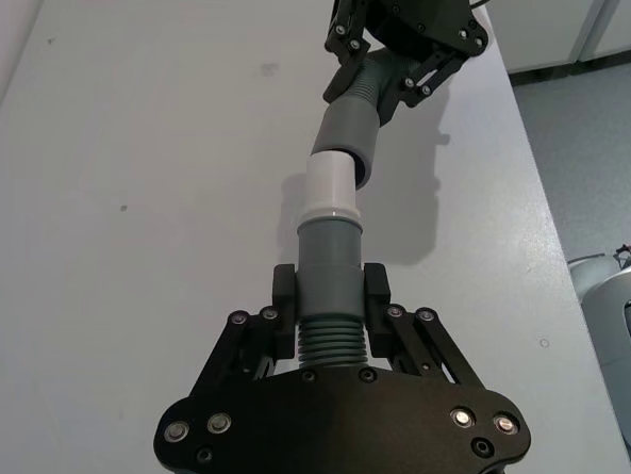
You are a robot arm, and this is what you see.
Q1. Which sits closer to the camera, the surface at (57, 390) or the surface at (460, 158), in this frame?
A: the surface at (57, 390)
B: the surface at (460, 158)
A1. A

Q2. Which is closer to the camera if you compare the surface at (88, 26) and the surface at (146, 120)?
A: the surface at (88, 26)
B: the surface at (146, 120)
A2. B

Q3. Tell me the distance from the viewpoint to the surface at (22, 373).
A: 144 millimetres
B: 257 millimetres
A3. B

Q4. The surface at (22, 373) is how far from the surface at (511, 287)?
A: 305 millimetres
B: 41 millimetres
C: 80 millimetres
D: 156 millimetres
A4. A

